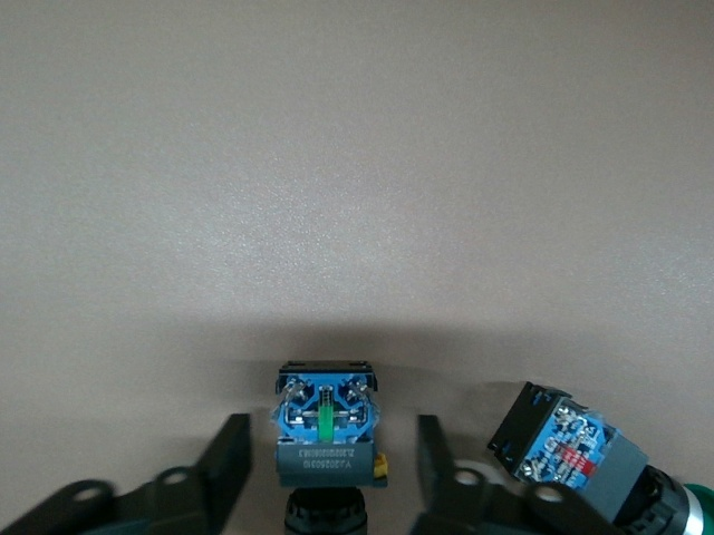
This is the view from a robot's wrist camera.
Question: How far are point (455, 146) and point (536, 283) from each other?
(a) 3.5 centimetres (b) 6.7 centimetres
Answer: (b)

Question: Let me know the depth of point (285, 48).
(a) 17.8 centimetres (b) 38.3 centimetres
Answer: (a)

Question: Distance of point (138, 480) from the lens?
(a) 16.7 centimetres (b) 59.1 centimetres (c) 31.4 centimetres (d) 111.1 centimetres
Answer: (a)

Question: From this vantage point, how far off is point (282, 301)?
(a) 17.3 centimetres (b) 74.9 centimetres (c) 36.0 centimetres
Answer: (a)

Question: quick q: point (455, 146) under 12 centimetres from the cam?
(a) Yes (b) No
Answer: (b)

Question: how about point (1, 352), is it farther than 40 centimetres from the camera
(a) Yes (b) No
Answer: (b)

